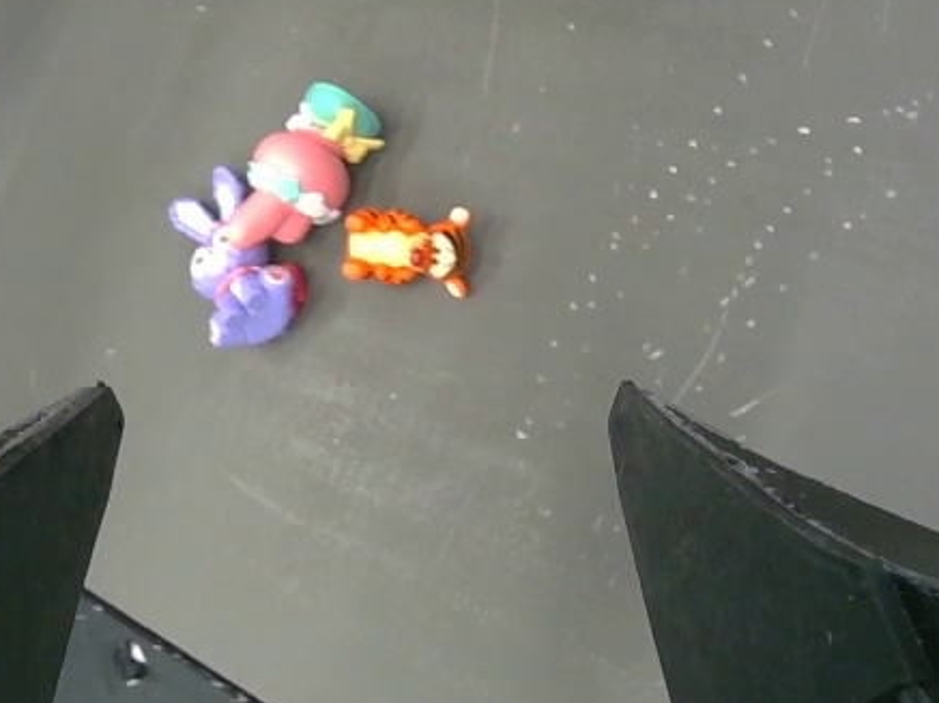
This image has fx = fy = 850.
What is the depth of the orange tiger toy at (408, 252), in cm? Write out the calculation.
Physical size ≈ 4.9 cm
Edges: (347, 252), (469, 252)
Size in the image = 469 - 347 = 122 px
Depth = focal length · physical size / size in the image = 850 · 4.9 / 122 = 34.1 cm
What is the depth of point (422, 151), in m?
0.362
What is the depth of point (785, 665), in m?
0.087
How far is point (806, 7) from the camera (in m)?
0.307
